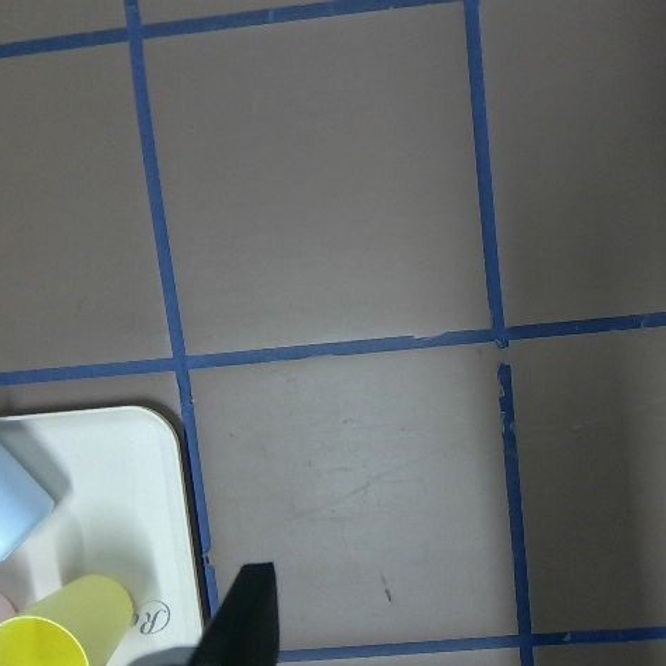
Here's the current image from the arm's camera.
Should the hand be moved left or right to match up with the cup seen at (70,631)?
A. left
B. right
A. left
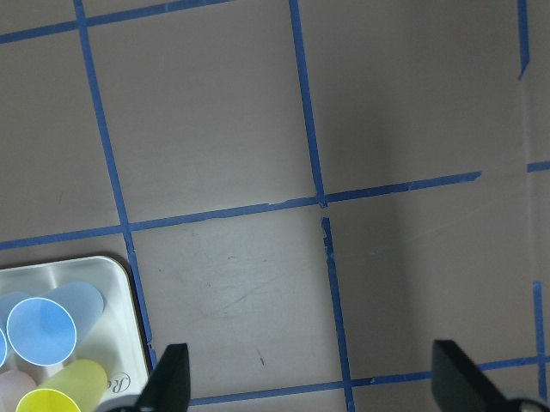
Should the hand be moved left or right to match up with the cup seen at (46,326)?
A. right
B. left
B. left
